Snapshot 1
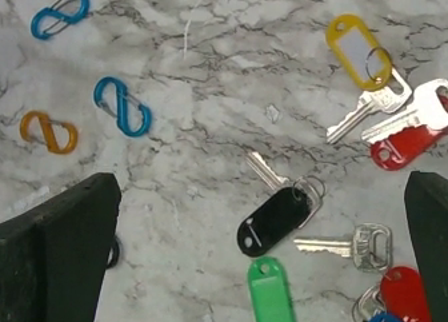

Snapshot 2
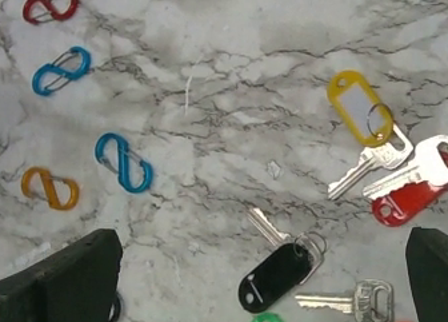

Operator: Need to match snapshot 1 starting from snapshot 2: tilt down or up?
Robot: Down
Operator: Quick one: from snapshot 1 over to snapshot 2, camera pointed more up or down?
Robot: Up
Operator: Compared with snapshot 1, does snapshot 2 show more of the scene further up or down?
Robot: Up
